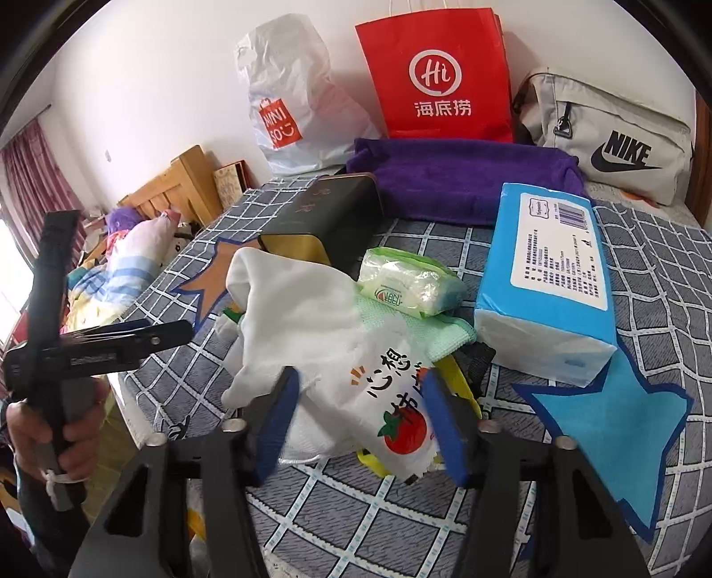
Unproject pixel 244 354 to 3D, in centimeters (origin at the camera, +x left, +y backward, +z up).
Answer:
(6.6, -14.2, -2.9)

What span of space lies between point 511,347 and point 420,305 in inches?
2.41

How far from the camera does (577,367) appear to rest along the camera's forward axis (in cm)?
12.2

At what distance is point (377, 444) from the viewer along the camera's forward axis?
0.357 feet

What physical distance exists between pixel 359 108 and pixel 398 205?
283mm

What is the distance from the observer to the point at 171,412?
0.198 m

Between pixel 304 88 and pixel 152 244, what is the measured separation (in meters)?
0.872

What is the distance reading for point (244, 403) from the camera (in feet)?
0.499

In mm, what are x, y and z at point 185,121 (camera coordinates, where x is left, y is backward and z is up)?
(656, -694, 677)

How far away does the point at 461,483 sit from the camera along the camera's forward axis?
0.061 m

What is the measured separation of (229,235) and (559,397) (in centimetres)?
46.1

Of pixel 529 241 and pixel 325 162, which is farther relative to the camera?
pixel 325 162

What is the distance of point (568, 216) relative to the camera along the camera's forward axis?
159 mm

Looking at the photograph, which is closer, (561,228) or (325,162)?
(561,228)

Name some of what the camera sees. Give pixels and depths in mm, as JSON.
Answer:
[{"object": "tomato graphic", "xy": [394, 418], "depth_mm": 114}, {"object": "blue tissue pack", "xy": [548, 285], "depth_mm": 128}, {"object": "folded purple towel", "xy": [459, 178], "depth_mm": 340}, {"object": "white cloth", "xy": [289, 320], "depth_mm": 151}, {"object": "light green cloth", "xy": [427, 331], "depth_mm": 151}]

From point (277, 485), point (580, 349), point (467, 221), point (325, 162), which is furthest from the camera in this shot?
point (325, 162)

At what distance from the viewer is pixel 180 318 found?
0.969 feet

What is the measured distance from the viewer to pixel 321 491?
138 mm
